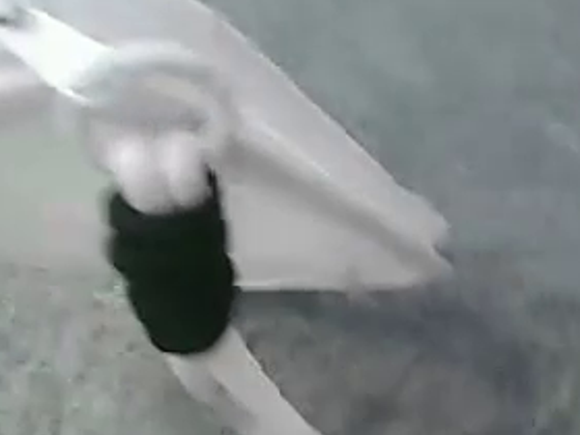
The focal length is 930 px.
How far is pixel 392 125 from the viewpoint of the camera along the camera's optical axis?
43.6cm

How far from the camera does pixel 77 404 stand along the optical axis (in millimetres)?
331

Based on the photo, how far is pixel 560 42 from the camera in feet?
1.500

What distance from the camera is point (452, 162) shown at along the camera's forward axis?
415mm

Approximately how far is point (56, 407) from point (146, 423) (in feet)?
0.126

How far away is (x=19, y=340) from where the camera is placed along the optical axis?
0.360 m

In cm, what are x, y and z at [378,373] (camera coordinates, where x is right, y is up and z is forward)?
(2.8, -5.1, 30.3)

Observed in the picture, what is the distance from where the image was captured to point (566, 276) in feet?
1.182

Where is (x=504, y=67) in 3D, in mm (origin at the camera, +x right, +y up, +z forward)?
(104, 73, 454)

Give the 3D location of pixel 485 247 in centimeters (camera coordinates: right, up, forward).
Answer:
(8.0, -1.2, 37.9)

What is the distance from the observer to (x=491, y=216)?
0.391 m

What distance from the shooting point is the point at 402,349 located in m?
0.307

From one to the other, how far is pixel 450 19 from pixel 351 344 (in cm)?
23.0

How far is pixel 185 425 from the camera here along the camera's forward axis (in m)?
0.309
